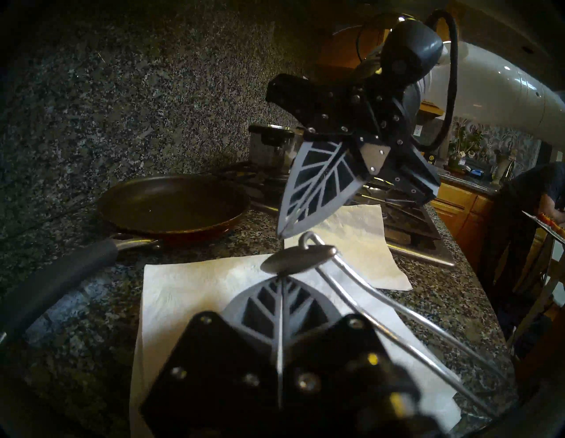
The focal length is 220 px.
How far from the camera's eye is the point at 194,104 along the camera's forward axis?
444 millimetres

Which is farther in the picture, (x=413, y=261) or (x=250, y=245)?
(x=413, y=261)

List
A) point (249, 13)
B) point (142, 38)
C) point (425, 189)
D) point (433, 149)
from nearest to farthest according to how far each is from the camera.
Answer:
point (425, 189) < point (433, 149) < point (142, 38) < point (249, 13)

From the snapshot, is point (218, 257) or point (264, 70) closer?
point (218, 257)

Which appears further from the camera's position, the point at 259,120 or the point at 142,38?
the point at 259,120

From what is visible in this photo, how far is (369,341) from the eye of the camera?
0.066 meters

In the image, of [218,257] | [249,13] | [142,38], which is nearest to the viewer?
[218,257]

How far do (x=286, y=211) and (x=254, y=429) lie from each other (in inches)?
3.61

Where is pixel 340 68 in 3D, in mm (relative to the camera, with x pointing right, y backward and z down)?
(306, -1027, -783)

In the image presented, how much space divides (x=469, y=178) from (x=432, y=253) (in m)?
2.015

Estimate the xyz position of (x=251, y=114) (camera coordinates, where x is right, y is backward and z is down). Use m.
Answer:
(-0.097, -0.658, -0.332)

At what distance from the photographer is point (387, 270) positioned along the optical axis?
0.913ft

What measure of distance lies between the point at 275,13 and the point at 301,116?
0.702 meters

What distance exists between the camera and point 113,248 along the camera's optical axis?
16.7 cm

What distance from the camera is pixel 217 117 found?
1.720 ft

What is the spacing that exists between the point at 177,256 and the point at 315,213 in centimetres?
19.5

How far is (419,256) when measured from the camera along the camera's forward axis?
0.318 m

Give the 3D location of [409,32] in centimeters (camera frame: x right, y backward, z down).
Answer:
(7.5, -10.1, -11.0)

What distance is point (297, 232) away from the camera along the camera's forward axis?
0.115m

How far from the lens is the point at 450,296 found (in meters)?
0.249

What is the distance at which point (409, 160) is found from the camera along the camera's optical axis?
0.484 feet

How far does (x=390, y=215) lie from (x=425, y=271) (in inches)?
6.19

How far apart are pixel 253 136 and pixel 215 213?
7.43 inches
